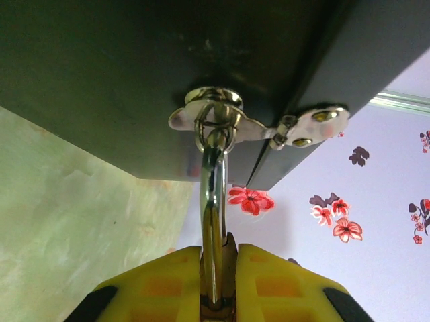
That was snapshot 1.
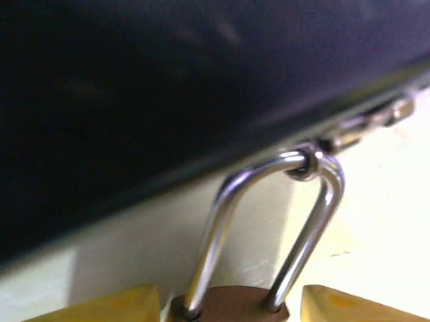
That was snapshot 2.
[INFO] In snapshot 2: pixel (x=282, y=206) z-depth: 4.6 inches.
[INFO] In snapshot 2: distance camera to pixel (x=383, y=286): 5.0 inches.
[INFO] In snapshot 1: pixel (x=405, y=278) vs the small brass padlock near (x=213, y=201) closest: The small brass padlock near (x=213, y=201).
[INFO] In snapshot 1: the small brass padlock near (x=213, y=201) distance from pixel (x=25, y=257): 4.7 inches.
